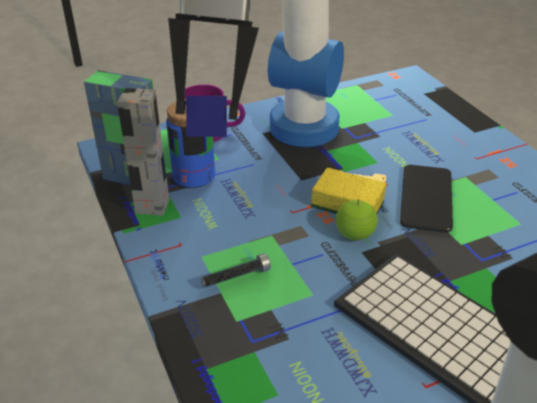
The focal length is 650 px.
From the look of it, the box at x=143, y=150 is 92.8 cm from the camera.
The range from the camera to the phone at x=427, y=198 is 101.6 cm.
In this image, the depth of the keyboard at x=430, y=327 is roughly 80.0 cm.
